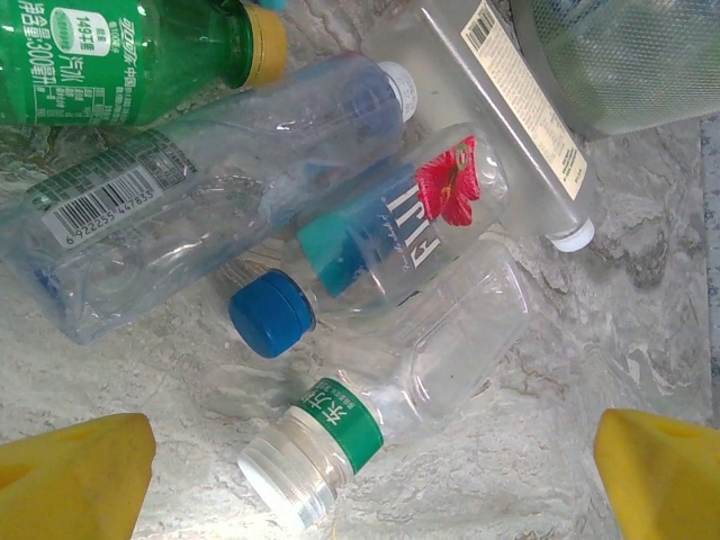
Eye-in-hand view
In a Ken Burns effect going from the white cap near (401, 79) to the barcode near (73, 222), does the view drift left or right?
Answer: left
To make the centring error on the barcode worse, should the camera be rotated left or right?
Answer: right
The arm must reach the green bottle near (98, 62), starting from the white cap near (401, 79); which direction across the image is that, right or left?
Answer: left
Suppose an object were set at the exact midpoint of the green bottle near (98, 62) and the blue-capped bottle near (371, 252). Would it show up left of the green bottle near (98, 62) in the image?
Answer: no
